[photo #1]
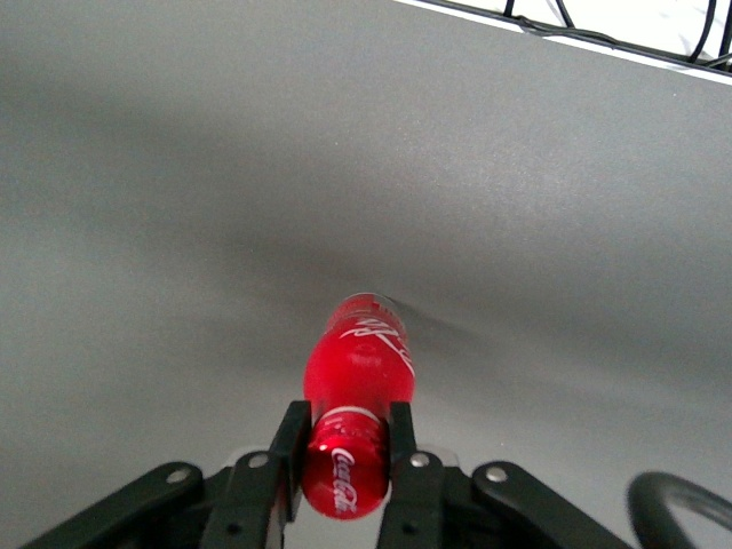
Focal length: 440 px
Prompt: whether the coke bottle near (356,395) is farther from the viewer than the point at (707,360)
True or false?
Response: False

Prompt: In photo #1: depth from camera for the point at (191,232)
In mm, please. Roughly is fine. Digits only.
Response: 300

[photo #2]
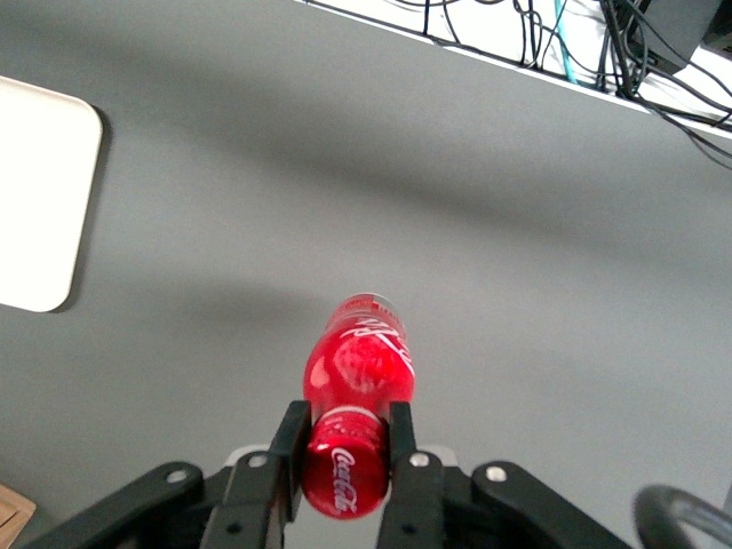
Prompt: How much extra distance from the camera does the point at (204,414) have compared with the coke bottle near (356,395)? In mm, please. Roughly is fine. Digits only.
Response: 418

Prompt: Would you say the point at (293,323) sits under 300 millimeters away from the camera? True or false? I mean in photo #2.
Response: False

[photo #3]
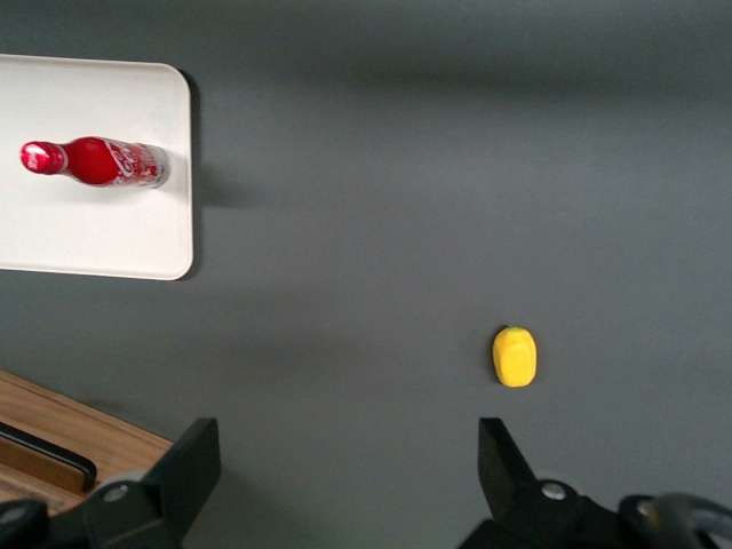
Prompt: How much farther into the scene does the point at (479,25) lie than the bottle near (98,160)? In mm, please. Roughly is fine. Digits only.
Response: 82

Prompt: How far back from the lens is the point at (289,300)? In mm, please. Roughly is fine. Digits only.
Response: 582

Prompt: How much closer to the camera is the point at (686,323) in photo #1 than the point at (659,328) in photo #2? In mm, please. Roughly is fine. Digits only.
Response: 303

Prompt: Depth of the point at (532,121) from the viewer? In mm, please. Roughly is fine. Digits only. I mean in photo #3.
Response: 528

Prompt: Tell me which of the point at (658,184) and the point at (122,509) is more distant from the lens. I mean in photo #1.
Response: point at (658,184)

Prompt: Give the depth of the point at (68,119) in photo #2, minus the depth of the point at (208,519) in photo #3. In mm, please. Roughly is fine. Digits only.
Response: -128

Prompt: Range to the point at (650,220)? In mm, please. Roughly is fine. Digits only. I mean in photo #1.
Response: 299

